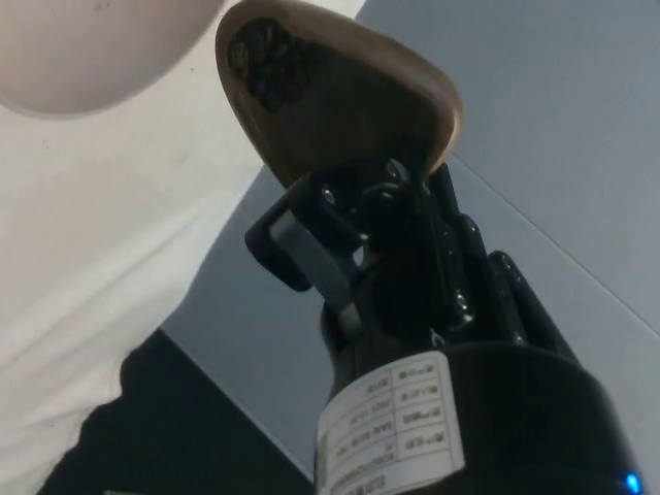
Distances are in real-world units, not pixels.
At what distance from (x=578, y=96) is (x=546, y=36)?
4.49 inches

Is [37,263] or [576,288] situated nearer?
[37,263]

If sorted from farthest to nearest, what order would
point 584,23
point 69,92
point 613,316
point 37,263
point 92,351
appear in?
point 613,316 → point 584,23 → point 92,351 → point 37,263 → point 69,92

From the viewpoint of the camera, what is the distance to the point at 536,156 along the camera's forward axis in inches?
44.79

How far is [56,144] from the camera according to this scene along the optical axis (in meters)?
0.36

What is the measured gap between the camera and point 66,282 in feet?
1.61

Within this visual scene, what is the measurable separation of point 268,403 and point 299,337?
0.666 feet

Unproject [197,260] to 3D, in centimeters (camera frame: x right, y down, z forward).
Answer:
(-14.8, 0.2, 69.0)

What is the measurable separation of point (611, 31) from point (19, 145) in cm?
96.7

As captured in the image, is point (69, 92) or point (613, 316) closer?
point (69, 92)

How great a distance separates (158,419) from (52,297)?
3.316 ft

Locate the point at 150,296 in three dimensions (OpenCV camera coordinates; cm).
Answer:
(-19.0, 3.9, 65.7)

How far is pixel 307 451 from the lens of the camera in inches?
54.52

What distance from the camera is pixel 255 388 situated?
139.7 cm

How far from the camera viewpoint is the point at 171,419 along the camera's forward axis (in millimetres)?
1434

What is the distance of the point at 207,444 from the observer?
4.681ft

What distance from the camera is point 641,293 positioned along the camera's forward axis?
1125mm

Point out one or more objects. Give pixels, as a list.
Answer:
- cup (340, 98)
